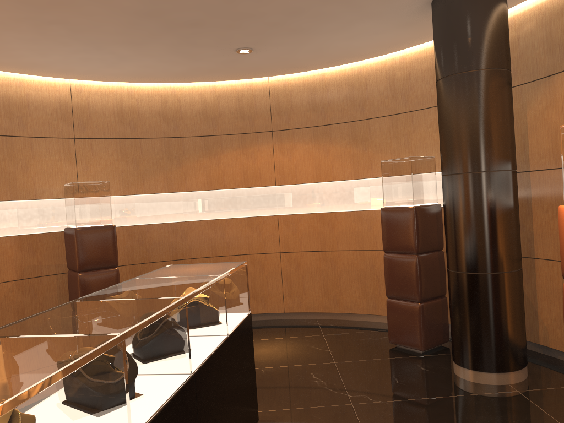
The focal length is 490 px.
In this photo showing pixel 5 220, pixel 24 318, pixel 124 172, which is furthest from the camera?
pixel 124 172

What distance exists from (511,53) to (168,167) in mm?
4314

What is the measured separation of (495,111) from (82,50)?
13.1 ft

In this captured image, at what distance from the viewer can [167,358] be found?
2.04 metres

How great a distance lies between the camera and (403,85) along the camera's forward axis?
5838 mm

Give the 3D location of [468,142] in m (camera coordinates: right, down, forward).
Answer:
(1.54, -0.57, 4.04)

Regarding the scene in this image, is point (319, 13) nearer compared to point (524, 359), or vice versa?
point (524, 359)

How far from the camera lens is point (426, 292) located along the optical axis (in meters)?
4.94

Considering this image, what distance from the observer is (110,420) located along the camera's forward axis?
5.16ft

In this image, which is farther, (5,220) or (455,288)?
(5,220)

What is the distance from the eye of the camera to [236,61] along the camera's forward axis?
5.75 metres

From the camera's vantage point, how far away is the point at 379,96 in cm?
606

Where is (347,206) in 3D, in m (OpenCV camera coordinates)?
(0.86, -0.06, 6.37)

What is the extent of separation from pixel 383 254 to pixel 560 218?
315 cm

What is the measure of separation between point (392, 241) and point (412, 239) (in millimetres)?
255

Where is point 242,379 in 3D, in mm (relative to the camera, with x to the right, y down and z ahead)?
(-260, 1097, 3183)

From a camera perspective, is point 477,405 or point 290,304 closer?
point 477,405

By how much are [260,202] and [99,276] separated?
2317 mm

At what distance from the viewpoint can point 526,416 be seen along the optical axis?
11.4 ft

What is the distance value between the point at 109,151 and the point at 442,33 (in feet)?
14.0

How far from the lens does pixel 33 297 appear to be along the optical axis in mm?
5761

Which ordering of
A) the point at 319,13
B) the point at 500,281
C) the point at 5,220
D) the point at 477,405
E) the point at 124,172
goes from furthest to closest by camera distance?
the point at 124,172, the point at 5,220, the point at 319,13, the point at 500,281, the point at 477,405

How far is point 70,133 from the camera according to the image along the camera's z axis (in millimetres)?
6094
